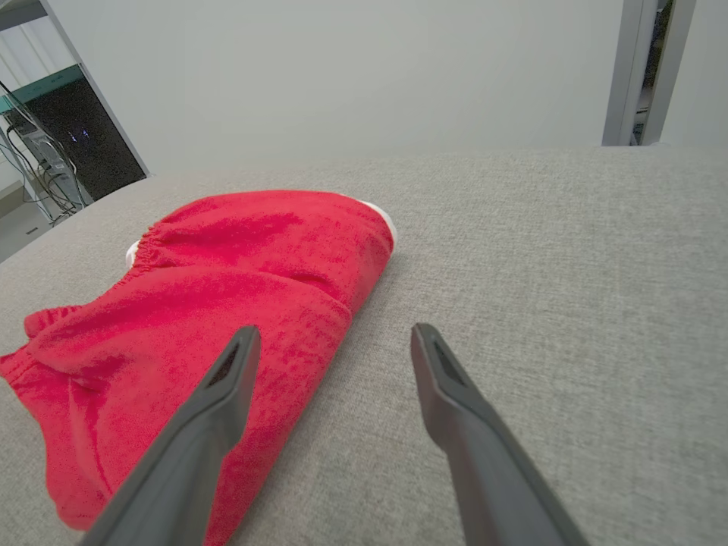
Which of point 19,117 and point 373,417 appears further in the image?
point 19,117

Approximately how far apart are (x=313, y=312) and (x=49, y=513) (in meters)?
0.139

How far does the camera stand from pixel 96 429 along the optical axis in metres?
0.127

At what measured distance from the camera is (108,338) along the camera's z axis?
0.145 meters

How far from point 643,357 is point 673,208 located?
103 millimetres

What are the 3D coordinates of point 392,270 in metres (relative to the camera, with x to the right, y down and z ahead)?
(0.014, -0.001, 0.198)

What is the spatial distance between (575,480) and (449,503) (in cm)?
3.6

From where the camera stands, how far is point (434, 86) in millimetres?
560

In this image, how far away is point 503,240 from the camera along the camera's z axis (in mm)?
199

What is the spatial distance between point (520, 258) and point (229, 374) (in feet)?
0.491

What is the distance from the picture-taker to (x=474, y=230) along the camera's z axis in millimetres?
212

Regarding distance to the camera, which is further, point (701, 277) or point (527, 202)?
point (527, 202)

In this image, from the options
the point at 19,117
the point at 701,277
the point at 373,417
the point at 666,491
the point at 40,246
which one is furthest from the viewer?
the point at 19,117

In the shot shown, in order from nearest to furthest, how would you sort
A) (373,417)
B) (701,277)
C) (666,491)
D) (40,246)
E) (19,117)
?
(666,491) < (373,417) < (701,277) < (40,246) < (19,117)

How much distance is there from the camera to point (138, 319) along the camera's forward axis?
0.148m

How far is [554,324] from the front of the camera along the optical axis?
0.151 m

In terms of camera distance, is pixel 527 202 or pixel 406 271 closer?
pixel 406 271

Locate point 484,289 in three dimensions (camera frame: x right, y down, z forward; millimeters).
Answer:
(54, 8, 173)

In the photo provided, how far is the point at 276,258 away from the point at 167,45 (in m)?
0.740

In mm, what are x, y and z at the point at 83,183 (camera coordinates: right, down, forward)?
(-1135, -364, 1432)

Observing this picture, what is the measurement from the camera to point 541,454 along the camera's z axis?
0.114 meters

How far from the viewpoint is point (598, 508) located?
3.95 inches
